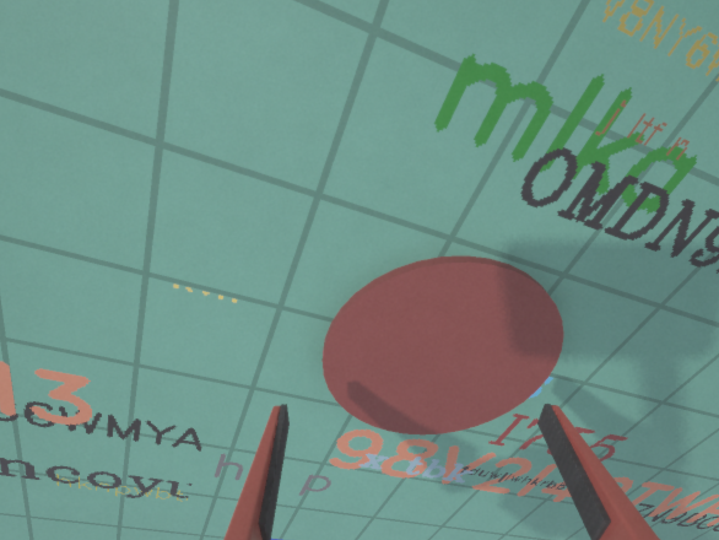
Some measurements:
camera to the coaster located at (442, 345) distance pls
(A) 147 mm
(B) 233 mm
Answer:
A
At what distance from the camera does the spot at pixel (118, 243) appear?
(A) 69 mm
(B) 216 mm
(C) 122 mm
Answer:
C
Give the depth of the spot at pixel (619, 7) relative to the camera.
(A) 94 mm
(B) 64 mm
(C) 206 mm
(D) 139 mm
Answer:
A
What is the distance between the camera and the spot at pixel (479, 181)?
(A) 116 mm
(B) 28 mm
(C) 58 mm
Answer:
A
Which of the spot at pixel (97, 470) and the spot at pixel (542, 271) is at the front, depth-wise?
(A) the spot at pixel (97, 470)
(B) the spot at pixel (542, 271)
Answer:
B
